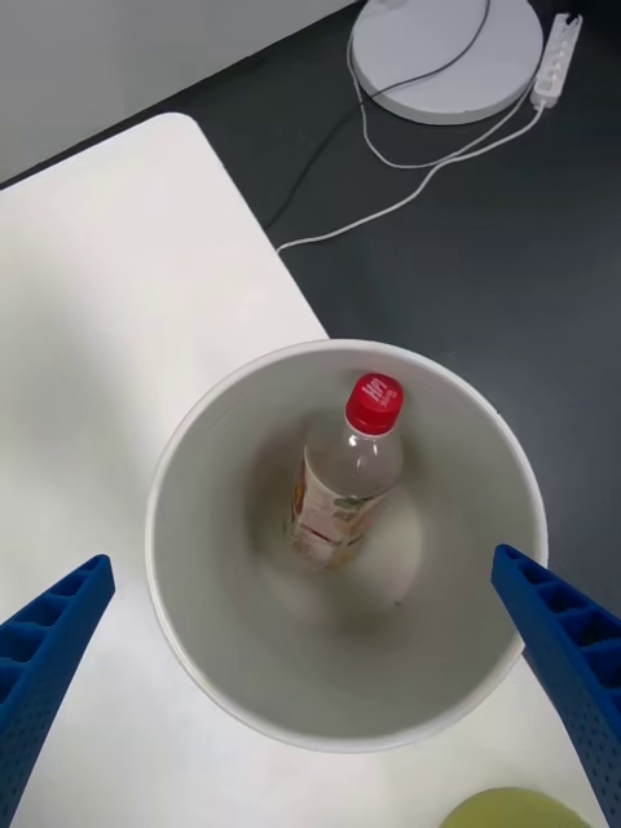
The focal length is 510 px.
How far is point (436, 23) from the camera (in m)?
1.52
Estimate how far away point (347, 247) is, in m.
1.39
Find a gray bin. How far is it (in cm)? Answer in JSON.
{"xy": [233, 647], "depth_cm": 29.4}
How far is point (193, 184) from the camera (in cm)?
59.8
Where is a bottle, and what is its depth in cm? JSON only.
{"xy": [346, 487], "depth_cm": 33.1}
